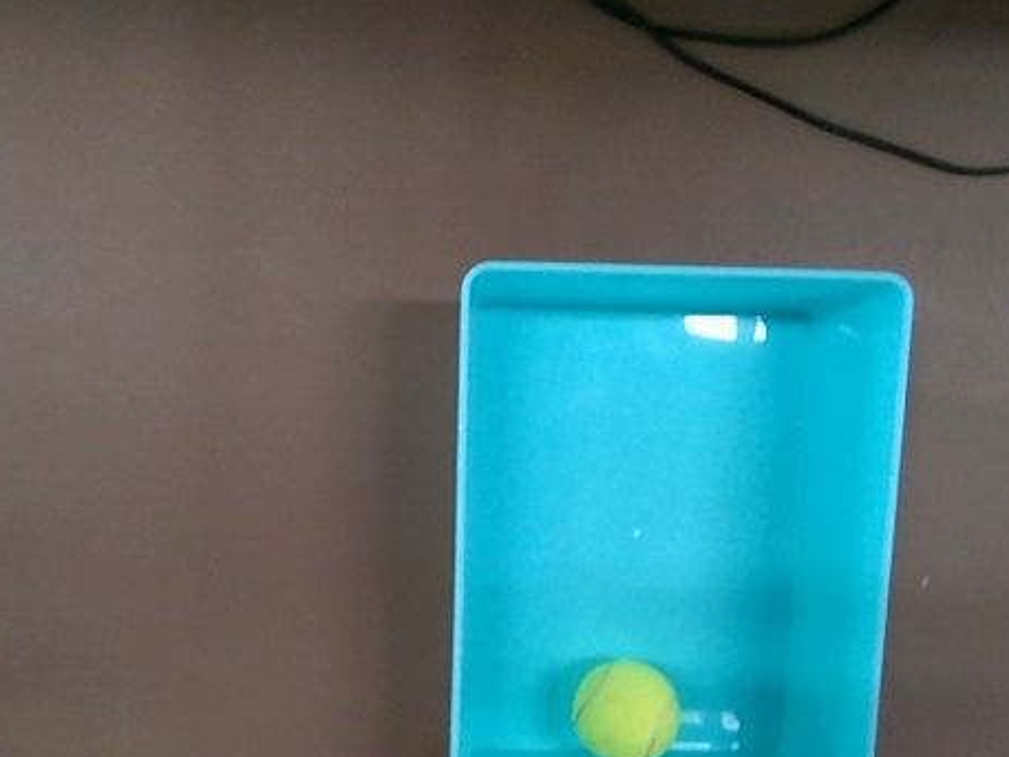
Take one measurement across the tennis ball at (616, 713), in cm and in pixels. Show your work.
Real span ~ 6.6 cm
Edge pixels: (572, 713), (678, 713)
Span in pixels = 678 - 572 = 106 px
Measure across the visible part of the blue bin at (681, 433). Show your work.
Real span ~ 25.5 cm
Edge pixels: (457, 549), (890, 560)
Span in pixels = sqrt((890 - 457)**2 + (560 - 549)**2) = 433 px
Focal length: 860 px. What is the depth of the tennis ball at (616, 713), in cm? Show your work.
Depth = focal length * real span / span in pixels = 860 * 6.6 / 106 = 53.5 cm
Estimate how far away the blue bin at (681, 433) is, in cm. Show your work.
Depth = focal length * real span / span in pixels = 860 * 25.5 / 433 = 50.6 cm
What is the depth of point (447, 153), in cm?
53.7
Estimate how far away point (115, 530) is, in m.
0.560
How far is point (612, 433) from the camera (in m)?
0.556
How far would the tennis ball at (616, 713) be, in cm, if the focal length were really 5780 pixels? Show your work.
Depth = focal length * real span / span in pixels = 5780 * 6.6 / 106 = 359.9 cm
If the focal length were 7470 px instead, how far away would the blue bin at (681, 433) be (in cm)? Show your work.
Depth = focal length * real span / span in pixels = 7470 * 25.5 / 433 = 439.9 cm
